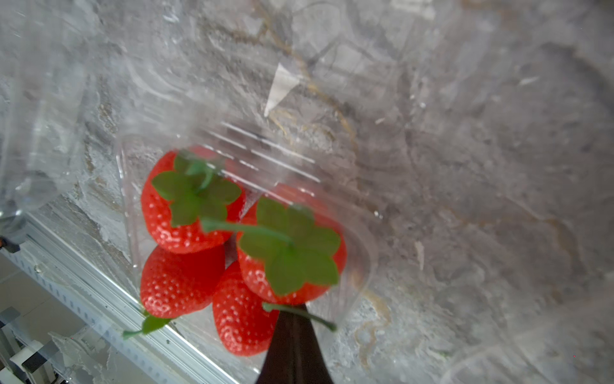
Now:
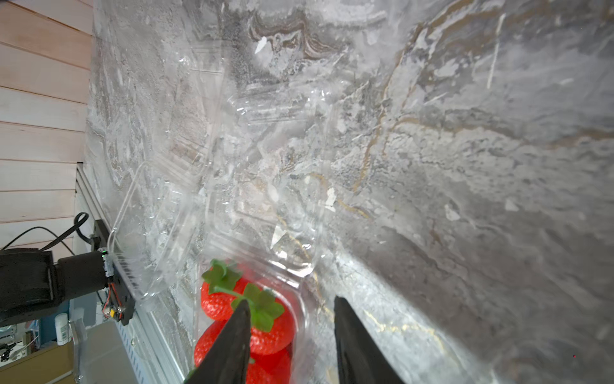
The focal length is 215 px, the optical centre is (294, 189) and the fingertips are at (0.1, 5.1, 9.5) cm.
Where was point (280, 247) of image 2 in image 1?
[289, 113]
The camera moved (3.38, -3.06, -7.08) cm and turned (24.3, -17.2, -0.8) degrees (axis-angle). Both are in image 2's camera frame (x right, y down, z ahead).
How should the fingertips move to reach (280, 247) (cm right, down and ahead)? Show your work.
Same point in image 1: (289, 113)
Lens distortion: small
Corrected for the turn = (289, 113) rotated by (-24.3, 17.2, 0.8) degrees = (355, 207)
Disparity in x = 355 - 280 = 75 px
Pixels from centre = 355 - 294 = 61 px
Depth = (focal length * move right - pixels from centre * move ahead) / disparity = (215 * 3.38 - 61 * (-7.08)) / 75 = (726.7 - (-431.88)) / 75 = 1158.58 / 75 = 15.4 cm
Right of the camera ≈ -1.0 cm
Down from the camera ≈ 3.9 cm
Offset = (right, down, depth) - fingertips = (-1.0, 3.9, 15.4) - (0.1, 5.1, 9.5) = (-1.1, -1.2, 5.9) cm
If I closed now, would that point be between the fingertips? no
